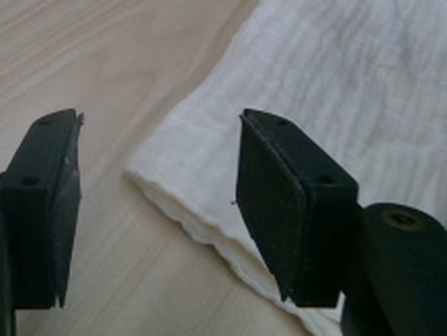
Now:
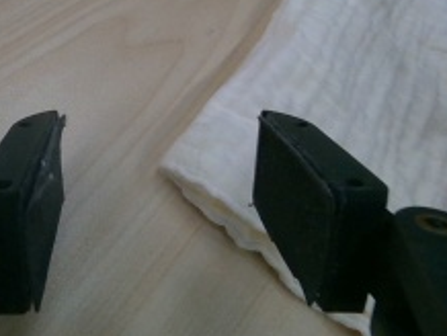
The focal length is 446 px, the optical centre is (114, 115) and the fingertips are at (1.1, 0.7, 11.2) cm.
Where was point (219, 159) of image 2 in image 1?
[174, 161]
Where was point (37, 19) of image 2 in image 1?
[21, 58]
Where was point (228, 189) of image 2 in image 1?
[183, 188]
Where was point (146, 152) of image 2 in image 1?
[117, 170]
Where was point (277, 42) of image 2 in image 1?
[232, 61]
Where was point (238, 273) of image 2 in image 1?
[206, 279]
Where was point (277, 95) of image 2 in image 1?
[230, 108]
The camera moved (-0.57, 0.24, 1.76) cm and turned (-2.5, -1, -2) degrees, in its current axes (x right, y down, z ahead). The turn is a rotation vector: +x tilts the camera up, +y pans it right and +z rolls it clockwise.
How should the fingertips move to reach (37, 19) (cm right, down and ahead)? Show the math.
In image 1: (21, 58)
Lens distortion: small
Corrected for the turn = (21, 58) rotated by (2.5, 1, 2) degrees = (31, 35)
Shift in y = 35 - 19 = 16 px
Pixels from centre = 35 - 115 = -80 px
Depth = (focal length * move down - pixels from centre * move ahead) / shift = (446 * 0.24 - (-80) * 1.76) / 16 = (107.04 - (-140.8)) / 16 = 247.84 / 16 = 15.5 cm
Right of the camera = (x - centre x) * depth / focal length = (37 - 114) * 15.5 / 446 = -2.7 cm
Down from the camera = (y - centre y) * depth / focal length = (19 - 115) * 15.5 / 446 = -3.3 cm
Offset = (right, down, depth) - fingertips = (-2.7, -3.3, 15.5) - (1.1, 0.7, 11.2) = (-3.8, -4.0, 4.3) cm
Would closing now pinch that exact spot? no
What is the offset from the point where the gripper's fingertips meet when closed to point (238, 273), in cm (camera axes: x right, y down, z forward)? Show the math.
In image 1: (206, 279)
Lens distortion: small
Corrected for the turn = (206, 279) rotated by (2.5, 1, 2) degrees = (207, 261)
Shift in x = 207 - 238 = -31 px
Pixels from centre = 207 - 114 = 93 px
Depth = (focal length * move right - pixels from centre * move ahead) / shift = (446 * (-0.57) - 93 * 1.76) / (-31) = (-254.22 - 163.68) / (-31) = -417.9 / (-31) = 13.5 cm
Right of the camera = (x - centre x) * depth / focal length = (238 - 114) * 13.5 / 446 = 3.8 cm
Down from the camera = (y - centre y) * depth / focal length = (273 - 115) * 13.5 / 446 = 4.8 cm
Offset = (right, down, depth) - fingertips = (3.8, 4.8, 13.5) - (1.1, 0.7, 11.2) = (2.7, 4.1, 2.3) cm
Would closing now pinch that exact spot? no
